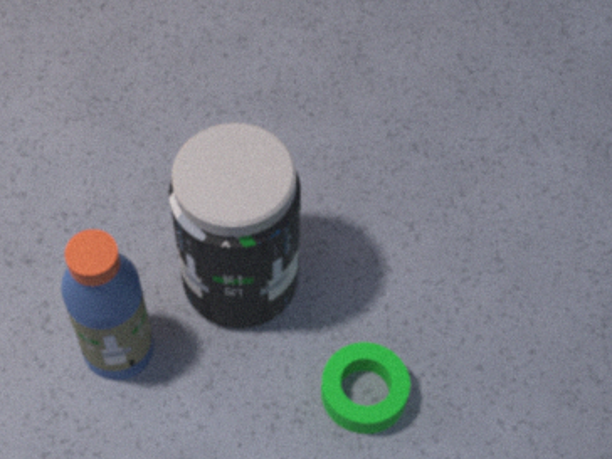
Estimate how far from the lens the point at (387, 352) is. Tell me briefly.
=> Roughly 74.2 cm.
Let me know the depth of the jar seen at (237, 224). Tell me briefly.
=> That's 65.8 cm.
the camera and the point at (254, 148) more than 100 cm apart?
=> no
